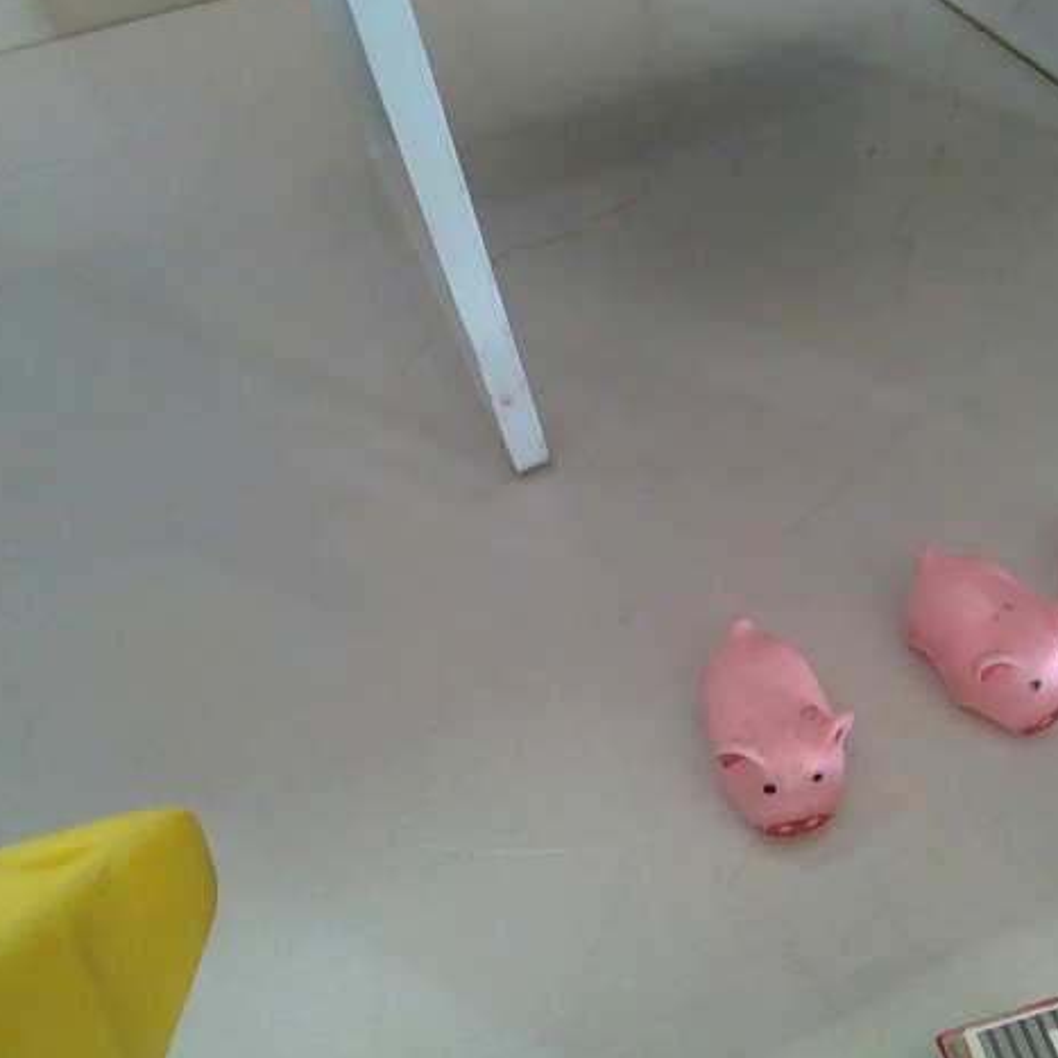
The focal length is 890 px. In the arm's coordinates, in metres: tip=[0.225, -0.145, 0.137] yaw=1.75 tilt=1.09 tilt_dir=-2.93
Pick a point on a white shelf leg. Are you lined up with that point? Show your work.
White shelf leg: at (445, 229)
Where the gripper would land, going straight down: (687, 1020)
Gap right in the image ≈ -0.050 m
Gap up in the image ≈ 0.155 m
Image right, in the arm's axes = (cos(yaw), sin(yaw)) = (cos(1.75), sin(1.75)) = (-0.178, 0.984)
Image up, in the arm's axes = (-sin(yaw), cos(yaw)) = (-0.984, -0.178)
Move = gap right · image right + gap up · image up = -0.050 · (-0.178, 0.984) + 0.155 · (-0.984, -0.178) = (-0.144, -0.077) m
Goal = tip + move = (0.225, -0.145) + (-0.144, -0.077) = (0.081, -0.222) m
Length of the move = √((-0.144)² + (-0.077)²) = 0.163 m
Lined up (within 0.02 m)? 0.163 ≥ 0.02, so no
